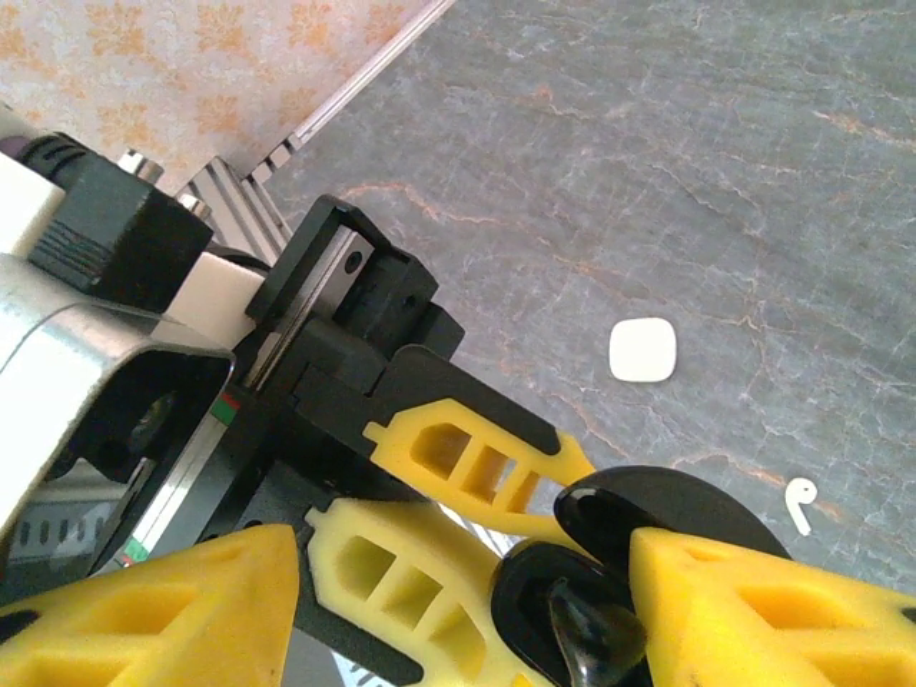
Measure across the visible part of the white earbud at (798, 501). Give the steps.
Real size ~ 2.8 cm
Opposite edges: (795, 524), (803, 479)
Size in pixels = sqrt((803 - 795)**2 + (524 - 479)**2) = 46 px
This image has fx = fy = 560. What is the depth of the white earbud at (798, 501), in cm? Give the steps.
Depth = focal length * real size / size in pixels = 560 * 2.8 / 46 = 34.1 cm
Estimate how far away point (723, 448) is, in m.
0.369
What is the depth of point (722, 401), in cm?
37.8
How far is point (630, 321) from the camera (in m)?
0.402
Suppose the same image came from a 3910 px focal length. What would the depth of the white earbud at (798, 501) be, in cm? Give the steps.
Depth = focal length * real size / size in pixels = 3910 * 2.8 / 46 = 238.0 cm
